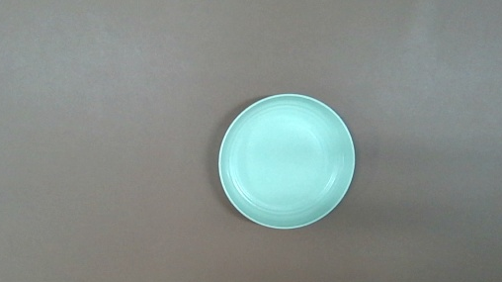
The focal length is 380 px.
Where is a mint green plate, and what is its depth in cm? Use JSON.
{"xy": [287, 149], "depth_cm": 58.0}
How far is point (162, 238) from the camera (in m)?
0.607
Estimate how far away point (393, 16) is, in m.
0.544
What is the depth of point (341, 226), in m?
0.607
